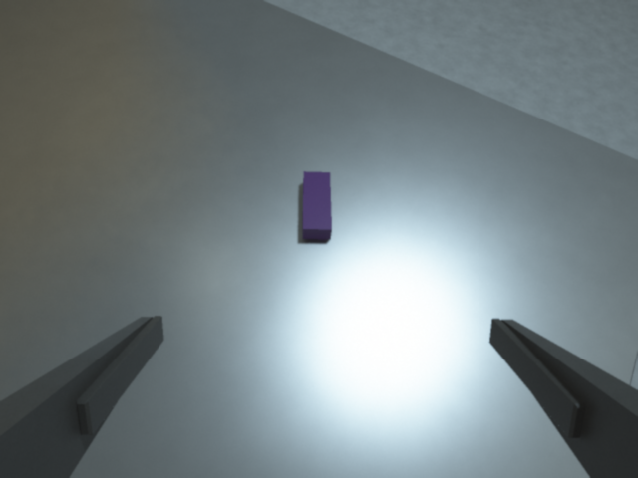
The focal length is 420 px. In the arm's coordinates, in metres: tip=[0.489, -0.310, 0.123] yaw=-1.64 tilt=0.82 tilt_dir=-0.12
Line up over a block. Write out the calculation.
Block: pixel (317, 205)
Going straight down, the gripper lands at: (304, 444)
Gap right in the picture ≈ 0.007 m
Gap up in the picture ≈ 0.202 m
Picture right, in the arm's axes = (cos(yaw), sin(yaw)) = (cos(-1.64), sin(-1.64)) = (-0.069, -0.998)
Picture up, in the arm's axes = (-sin(yaw), cos(yaw)) = (0.998, -0.069)
Move = gap right · picture right + gap up · picture up = 0.007 · (-0.069, -0.998) + 0.202 · (0.998, -0.069) = (0.201, -0.021) m
Goal = tip + move = (0.489, -0.310) + (0.201, -0.021) = (0.690, -0.331) m
Distance to move = √(0.201² + (-0.021)²) = 0.202 m
Lined up to begin with (within 0.02 m)? 0.202 ≥ 0.02, so no
